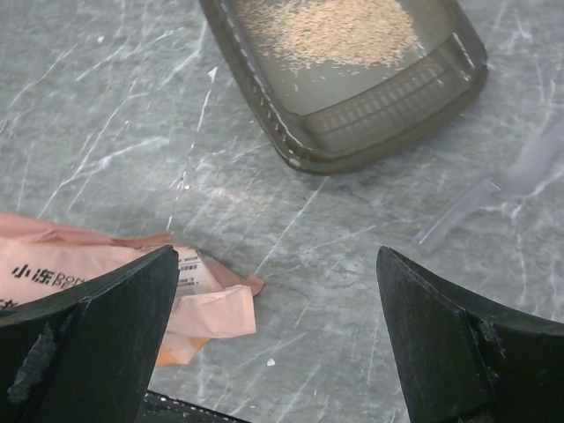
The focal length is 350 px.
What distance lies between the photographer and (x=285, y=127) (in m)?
0.37

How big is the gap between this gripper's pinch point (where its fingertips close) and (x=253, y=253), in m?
0.29

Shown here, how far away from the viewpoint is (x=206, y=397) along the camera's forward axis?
41.6 cm

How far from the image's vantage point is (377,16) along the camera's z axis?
0.46m

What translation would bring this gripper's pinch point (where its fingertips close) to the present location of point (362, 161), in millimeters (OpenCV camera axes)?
(86, -71, 230)

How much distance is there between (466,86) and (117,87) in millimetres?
446

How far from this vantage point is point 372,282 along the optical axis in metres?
0.42

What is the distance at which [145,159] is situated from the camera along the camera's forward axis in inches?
18.27

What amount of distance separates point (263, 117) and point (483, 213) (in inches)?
11.47

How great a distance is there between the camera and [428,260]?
16.60 inches

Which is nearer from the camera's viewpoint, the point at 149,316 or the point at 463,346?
the point at 463,346

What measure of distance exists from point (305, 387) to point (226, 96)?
38.4 centimetres

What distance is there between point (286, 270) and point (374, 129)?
0.20 metres

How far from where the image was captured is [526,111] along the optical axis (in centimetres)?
43.9

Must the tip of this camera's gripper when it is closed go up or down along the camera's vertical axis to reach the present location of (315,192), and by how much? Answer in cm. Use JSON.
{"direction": "up", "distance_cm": 4.0}

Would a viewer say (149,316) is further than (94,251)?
No

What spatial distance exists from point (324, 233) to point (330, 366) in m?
0.16

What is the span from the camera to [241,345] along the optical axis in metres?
0.42

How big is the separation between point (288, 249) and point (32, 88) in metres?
0.43

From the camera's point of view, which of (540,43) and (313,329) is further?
(540,43)

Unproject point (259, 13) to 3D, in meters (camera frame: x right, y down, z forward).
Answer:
(-0.040, -0.272, 0.479)

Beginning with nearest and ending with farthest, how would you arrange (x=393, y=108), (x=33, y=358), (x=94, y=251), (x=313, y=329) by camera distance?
(x=33, y=358) → (x=94, y=251) → (x=393, y=108) → (x=313, y=329)

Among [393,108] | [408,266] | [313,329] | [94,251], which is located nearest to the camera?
[408,266]

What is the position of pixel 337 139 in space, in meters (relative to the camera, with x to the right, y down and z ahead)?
(0.052, -0.075, 0.373)

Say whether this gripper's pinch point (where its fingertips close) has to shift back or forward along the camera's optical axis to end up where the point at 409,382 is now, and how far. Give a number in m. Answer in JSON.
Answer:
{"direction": "back", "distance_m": 0.039}

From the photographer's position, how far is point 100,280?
102mm

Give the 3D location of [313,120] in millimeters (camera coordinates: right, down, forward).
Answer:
(27, -98, 379)
